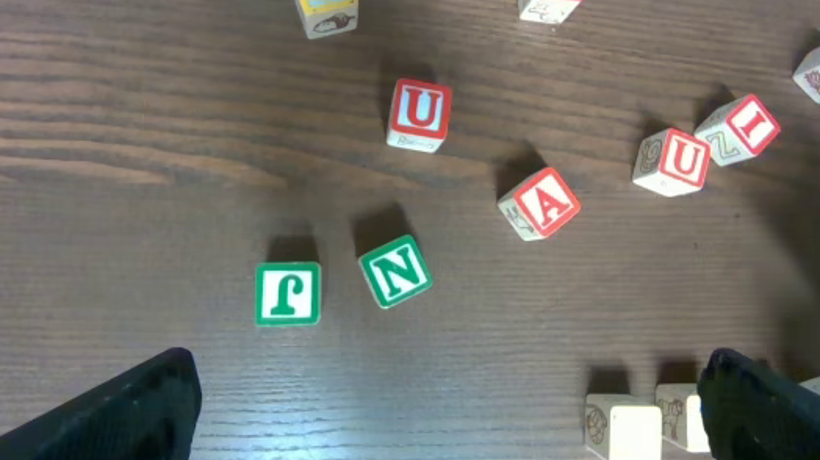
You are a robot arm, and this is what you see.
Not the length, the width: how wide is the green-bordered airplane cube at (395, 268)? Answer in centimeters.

About 3.1 centimeters.

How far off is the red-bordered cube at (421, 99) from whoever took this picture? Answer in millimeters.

Somewhere near 275 millimeters.

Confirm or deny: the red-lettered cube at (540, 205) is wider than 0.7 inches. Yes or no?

yes

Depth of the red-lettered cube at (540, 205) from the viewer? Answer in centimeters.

That's 28.0 centimeters.

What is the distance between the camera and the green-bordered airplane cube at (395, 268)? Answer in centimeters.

Close to 25.9 centimeters.

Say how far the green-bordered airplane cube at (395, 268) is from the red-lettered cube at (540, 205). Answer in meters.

Somewhere around 0.086 meters.

